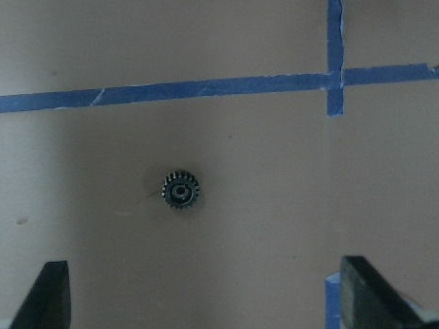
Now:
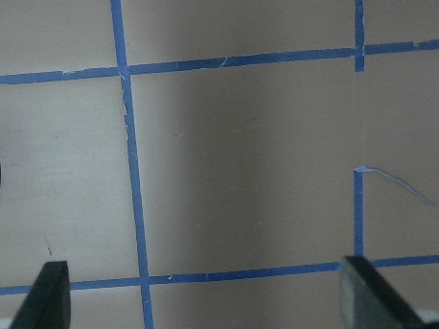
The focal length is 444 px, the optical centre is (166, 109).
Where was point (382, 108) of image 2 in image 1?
[375, 178]
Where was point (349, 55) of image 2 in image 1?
[317, 85]
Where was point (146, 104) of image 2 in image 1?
out of view
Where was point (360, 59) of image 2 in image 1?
[337, 94]
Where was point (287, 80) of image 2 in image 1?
[210, 128]
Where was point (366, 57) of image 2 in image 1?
[347, 89]
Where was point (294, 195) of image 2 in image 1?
[227, 321]
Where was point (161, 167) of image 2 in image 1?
out of view
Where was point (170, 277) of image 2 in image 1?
out of view
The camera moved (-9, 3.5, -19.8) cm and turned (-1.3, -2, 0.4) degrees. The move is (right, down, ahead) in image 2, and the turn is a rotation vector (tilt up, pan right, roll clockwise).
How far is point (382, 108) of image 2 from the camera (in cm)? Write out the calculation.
Match in image 1: (375, 178)
Lens distortion: small
With the camera's turn undone = (375, 178) rotated by (1.3, 2, -0.4) degrees = (394, 167)
Shift in y = 167 - 108 = 59 px
Pixels from centre = 167 - 109 = 58 px
Depth = (focal length · move down - pixels from centre · move ahead) / shift = (444 · 3.5 - 58 · (-19.8)) / 59 = (1554 - (-1148.4)) / 59 = 2702.4 / 59 = 45.8 cm
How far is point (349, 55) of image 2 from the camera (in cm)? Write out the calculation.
Match in image 1: (317, 85)
Lens distortion: small
With the camera's turn undone = (317, 85) rotated by (1.3, 2, -0.4) degrees = (335, 73)
Shift in y = 73 - 55 = 18 px
Pixels from centre = 73 - 109 = -36 px
Depth = (focal length · move down - pixels from centre · move ahead) / shift = (444 · 3.5 - (-36) · (-19.8)) / 18 = (1554 - 712.8) / 18 = 841.2 / 18 = 46.7 cm
